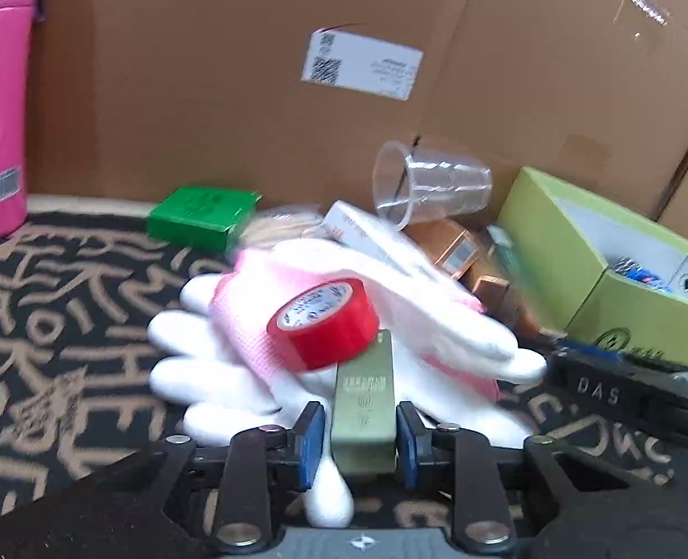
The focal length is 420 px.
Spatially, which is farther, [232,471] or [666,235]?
[666,235]

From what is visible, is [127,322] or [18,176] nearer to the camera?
[127,322]

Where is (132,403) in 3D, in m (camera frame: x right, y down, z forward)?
(-0.085, 0.048, 0.148)

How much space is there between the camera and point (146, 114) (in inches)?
10.70

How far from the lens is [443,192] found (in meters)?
0.294

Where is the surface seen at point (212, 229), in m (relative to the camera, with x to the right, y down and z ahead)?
(-0.077, -0.030, 0.238)

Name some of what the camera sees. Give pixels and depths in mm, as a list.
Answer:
- bare patterned mat (29, 334): 154 mm
- dark green box (201, 216): 246 mm
- slim olive-green box (364, 407): 127 mm
- cardboard wall (198, 68): 259 mm

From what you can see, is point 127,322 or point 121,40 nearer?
point 127,322

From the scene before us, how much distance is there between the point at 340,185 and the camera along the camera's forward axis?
13.02 inches

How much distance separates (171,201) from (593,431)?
0.295 metres

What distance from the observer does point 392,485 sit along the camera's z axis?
151mm

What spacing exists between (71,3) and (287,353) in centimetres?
29.5

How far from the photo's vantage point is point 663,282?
39.2 centimetres

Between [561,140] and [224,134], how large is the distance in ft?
0.925

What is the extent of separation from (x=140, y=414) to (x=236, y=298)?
0.062 metres

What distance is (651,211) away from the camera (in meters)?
0.385

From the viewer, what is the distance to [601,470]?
0.231 feet

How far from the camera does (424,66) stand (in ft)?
0.916
